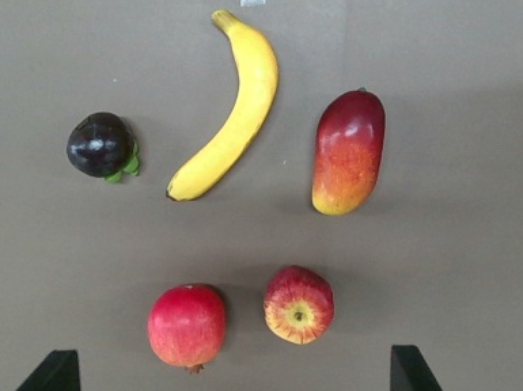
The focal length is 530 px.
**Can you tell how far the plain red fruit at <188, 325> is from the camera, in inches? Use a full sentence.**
The distance between the lens and the plain red fruit at <188, 325> is 19.6 in.

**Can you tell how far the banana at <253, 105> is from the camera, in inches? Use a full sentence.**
The distance between the lens and the banana at <253, 105> is 19.4 in.

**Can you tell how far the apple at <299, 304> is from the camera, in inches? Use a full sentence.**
The distance between the lens and the apple at <299, 304> is 19.4 in.

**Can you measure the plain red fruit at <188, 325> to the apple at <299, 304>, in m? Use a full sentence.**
The apple at <299, 304> lies at a distance from the plain red fruit at <188, 325> of about 0.107 m.

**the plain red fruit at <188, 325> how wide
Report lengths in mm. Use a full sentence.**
The span of the plain red fruit at <188, 325> from edge to edge is 76 mm.

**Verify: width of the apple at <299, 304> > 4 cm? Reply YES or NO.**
YES

